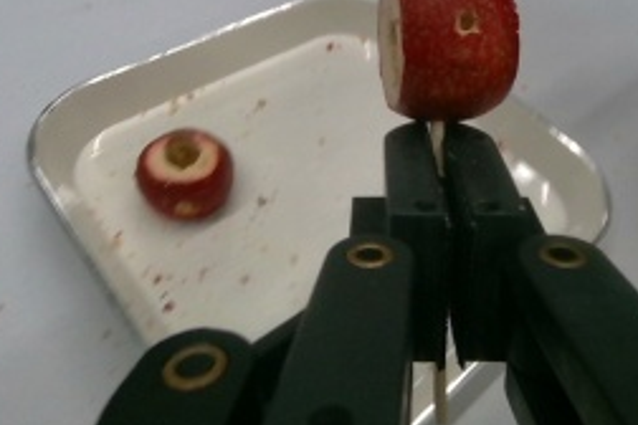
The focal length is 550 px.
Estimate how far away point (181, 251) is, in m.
0.166
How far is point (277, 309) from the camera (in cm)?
15.8
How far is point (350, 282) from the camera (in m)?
0.066
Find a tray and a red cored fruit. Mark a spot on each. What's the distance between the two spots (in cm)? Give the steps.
Tray: at (272, 82), depth ≈ 22.1 cm
Red cored fruit: at (186, 160), depth ≈ 17.0 cm
Gap across the image ≈ 3.4 cm
Depth gap = 22.1 - 17.0 = 5.1 cm
Straight-line distance = √(gap across the image² + depth gap²) = √(3.4² + 5.1²) = 6.1 cm
